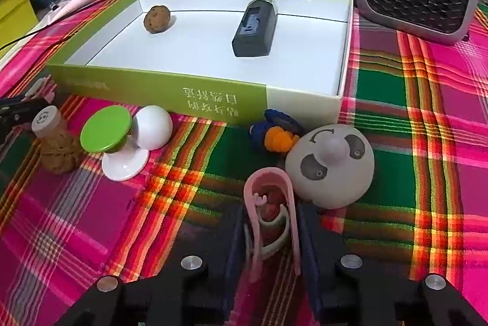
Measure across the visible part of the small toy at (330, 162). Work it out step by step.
Actual size: about 3.8 cm
Opposite edges: (315, 130), (349, 203)
Size in the image = sqrt((349 - 315)^2 + (203 - 130)^2) = 81 px
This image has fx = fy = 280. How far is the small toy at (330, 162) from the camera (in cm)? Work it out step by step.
Depth = focal length * actual size / size in the image = 280 * 3.8 / 81 = 13.1 cm
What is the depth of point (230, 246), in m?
0.09
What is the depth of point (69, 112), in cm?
18.8
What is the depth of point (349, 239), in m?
0.12
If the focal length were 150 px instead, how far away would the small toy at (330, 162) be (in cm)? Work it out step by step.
Depth = focal length * actual size / size in the image = 150 * 3.8 / 81 = 7.0 cm
